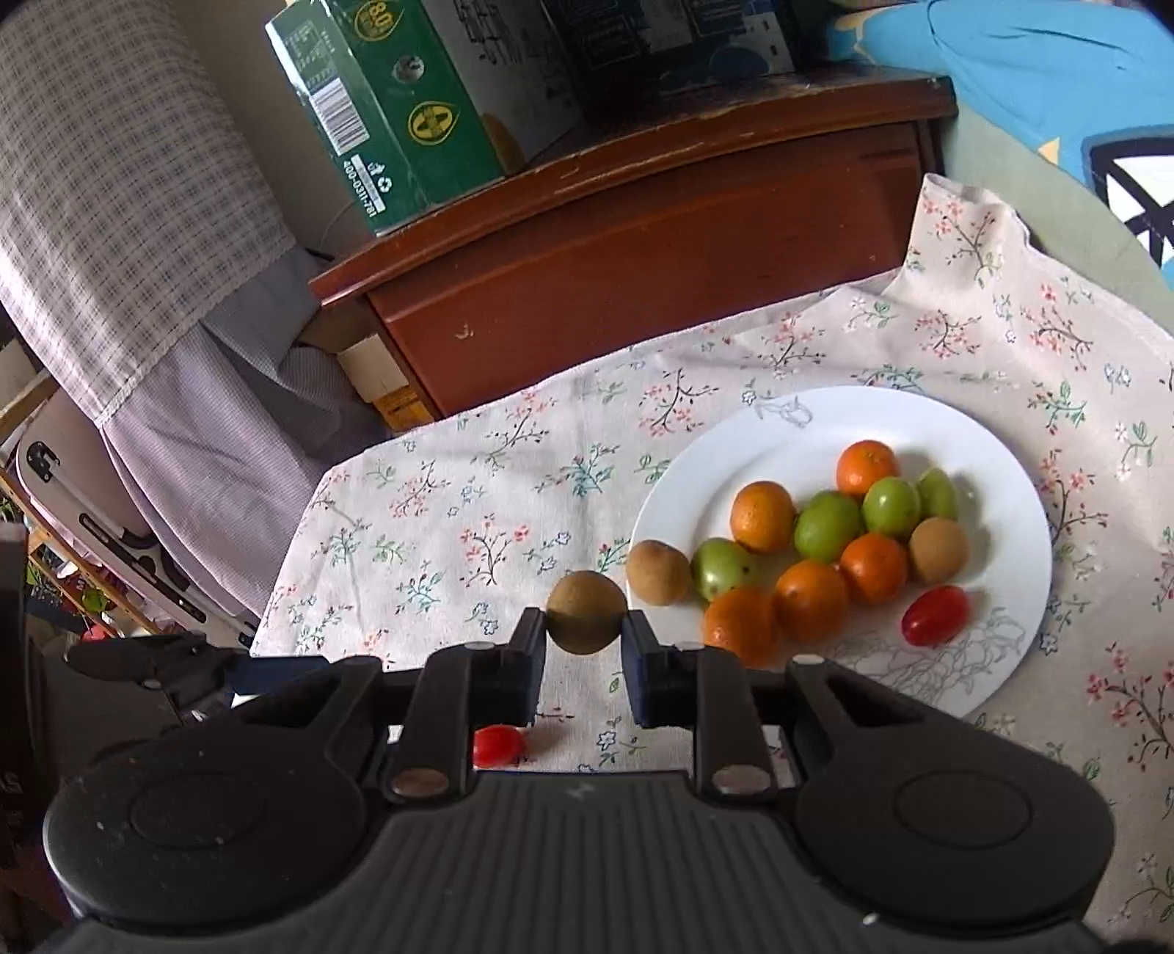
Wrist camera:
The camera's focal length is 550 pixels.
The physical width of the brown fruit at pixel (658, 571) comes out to 28 mm.
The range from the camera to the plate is 282 mm.
